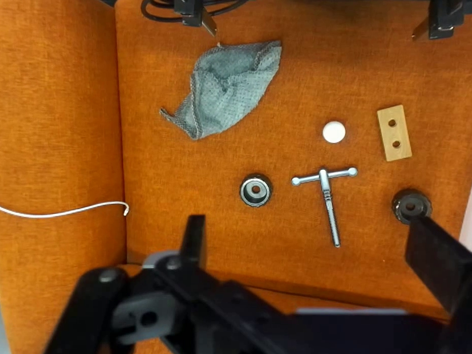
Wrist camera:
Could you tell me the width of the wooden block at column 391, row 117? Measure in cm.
roughly 4.0 cm
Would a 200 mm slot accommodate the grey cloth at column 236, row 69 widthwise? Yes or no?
Yes
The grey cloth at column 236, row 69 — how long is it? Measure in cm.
Estimated 19.6 cm.
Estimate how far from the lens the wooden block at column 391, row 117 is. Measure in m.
The depth is 0.615 m.
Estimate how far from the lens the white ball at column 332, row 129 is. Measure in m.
Roughly 0.622 m.
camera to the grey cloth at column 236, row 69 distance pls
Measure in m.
It's 0.639 m away.
